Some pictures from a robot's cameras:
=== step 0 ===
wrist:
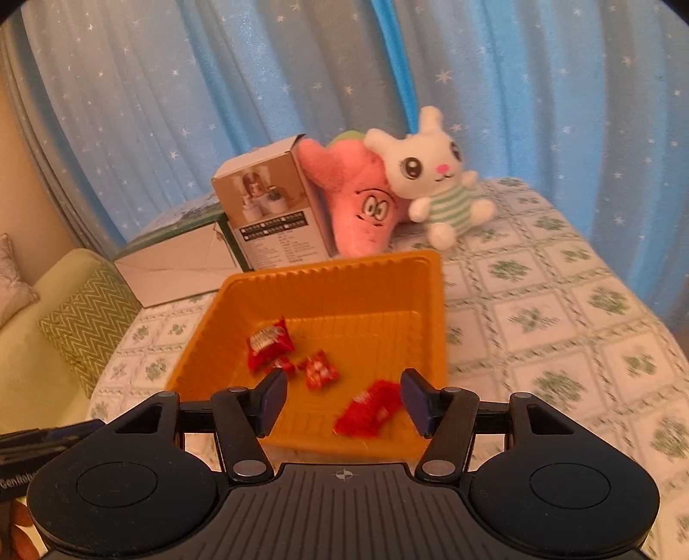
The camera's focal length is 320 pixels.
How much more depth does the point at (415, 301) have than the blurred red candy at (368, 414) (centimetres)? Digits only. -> 8.6
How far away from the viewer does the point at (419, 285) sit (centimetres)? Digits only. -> 33.6
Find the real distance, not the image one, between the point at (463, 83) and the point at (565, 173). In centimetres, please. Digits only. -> 30.6
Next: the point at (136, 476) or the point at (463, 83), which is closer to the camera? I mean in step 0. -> point at (136, 476)
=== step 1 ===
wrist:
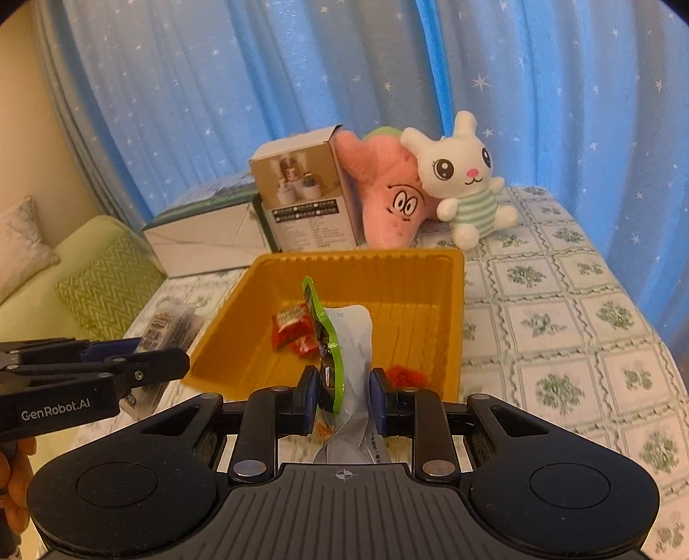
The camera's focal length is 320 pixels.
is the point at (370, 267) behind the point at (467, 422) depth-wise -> Yes.
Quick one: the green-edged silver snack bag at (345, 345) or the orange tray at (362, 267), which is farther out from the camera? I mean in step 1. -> orange tray
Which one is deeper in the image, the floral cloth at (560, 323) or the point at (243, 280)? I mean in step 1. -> point at (243, 280)
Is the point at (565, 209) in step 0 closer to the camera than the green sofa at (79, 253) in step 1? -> Yes.
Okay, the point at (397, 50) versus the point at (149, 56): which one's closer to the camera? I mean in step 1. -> point at (397, 50)
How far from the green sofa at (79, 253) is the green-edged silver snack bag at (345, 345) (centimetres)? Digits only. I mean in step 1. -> 139.8
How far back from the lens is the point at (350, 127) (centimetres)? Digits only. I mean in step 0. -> 57.6
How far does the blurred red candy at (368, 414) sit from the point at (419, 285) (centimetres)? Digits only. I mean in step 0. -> 14.7
